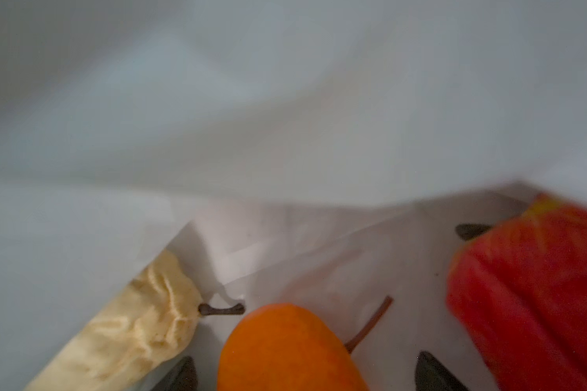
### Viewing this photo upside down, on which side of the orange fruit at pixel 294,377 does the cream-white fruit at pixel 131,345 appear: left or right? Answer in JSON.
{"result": "right"}

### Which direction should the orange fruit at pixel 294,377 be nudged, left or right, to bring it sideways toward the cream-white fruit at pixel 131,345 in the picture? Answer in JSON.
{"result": "left"}

